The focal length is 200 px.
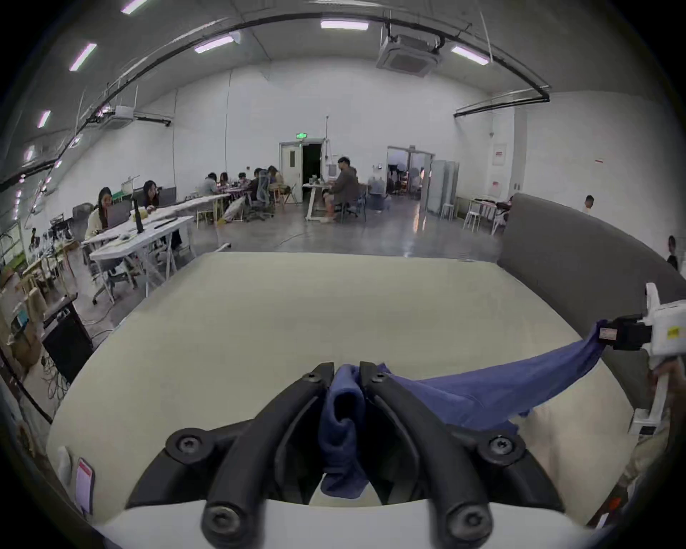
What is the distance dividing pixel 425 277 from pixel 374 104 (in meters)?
6.916

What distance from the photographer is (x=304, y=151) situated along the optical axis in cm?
572.3

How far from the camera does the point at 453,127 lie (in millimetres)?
5334

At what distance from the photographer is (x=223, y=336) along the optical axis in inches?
20.95

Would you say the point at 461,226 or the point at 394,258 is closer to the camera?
the point at 394,258

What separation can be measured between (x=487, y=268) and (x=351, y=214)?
4.178 m

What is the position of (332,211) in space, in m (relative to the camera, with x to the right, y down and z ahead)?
(-0.220, -1.249, 3.860)

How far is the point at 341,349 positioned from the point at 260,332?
249 mm

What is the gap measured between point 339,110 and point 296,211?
3.705 metres

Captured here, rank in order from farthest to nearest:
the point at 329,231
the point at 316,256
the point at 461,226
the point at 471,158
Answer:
1. the point at 471,158
2. the point at 461,226
3. the point at 329,231
4. the point at 316,256

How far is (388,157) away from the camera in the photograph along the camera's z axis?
19.583 ft

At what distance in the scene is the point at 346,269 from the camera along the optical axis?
0.986 meters

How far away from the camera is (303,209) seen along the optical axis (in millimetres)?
5230

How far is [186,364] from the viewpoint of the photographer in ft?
1.358

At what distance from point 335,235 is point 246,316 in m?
2.848

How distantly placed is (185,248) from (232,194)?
7.006 feet

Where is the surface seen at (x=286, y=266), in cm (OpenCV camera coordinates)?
(-28.3, -4.3, 99.1)

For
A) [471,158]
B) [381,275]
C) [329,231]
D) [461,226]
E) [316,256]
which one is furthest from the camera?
[471,158]

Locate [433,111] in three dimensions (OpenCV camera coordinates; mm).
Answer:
(3135, -5674, 5083)

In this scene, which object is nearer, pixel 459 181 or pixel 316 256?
pixel 316 256

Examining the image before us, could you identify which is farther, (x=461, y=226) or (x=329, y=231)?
(x=461, y=226)

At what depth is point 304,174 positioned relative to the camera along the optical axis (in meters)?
6.099

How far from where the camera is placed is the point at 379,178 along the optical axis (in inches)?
247.01
